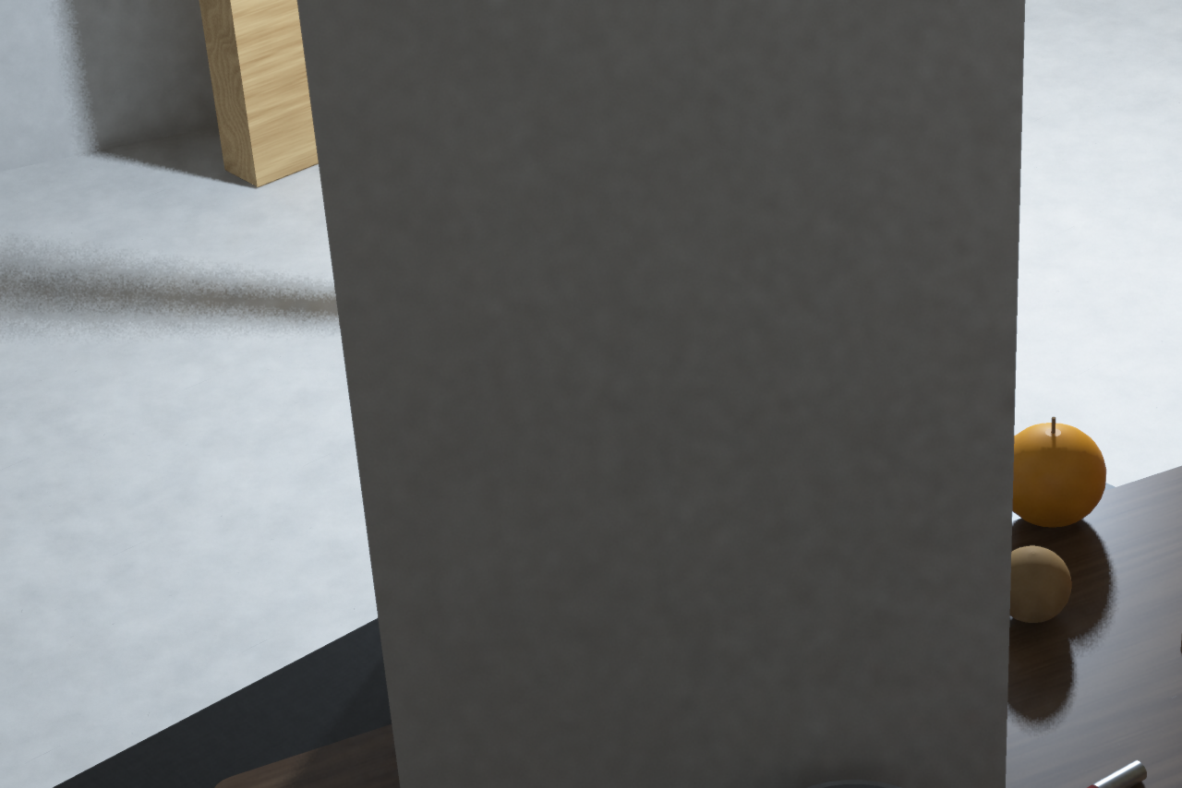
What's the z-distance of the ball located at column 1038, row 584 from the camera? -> 137.2 centimetres
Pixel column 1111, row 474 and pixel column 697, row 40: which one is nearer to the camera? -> pixel column 697, row 40
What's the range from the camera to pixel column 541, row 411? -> 103.5 centimetres
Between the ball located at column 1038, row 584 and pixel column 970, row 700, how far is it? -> 25.7 centimetres
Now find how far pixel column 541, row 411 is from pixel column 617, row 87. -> 14.7 centimetres
